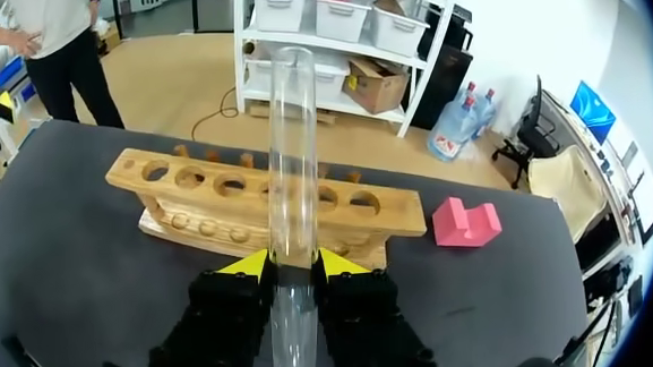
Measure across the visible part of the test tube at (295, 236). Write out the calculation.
Physical span ≈ 2.0 cm
Endpoints: (269, 236), (316, 236)
Span in the image = 316 - 269 = 47 px
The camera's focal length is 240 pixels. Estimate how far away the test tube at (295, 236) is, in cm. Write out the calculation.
Distance from the camera = focal length * physical span / span in the image = 240 * 2.0 / 47 = 10.2 cm
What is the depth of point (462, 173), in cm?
142.5
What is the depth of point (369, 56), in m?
1.44
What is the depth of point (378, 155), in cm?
143.5
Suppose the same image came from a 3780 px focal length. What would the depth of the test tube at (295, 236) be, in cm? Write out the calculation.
Distance from the camera = focal length * physical span / span in the image = 3780 * 2.0 / 47 = 160.9 cm
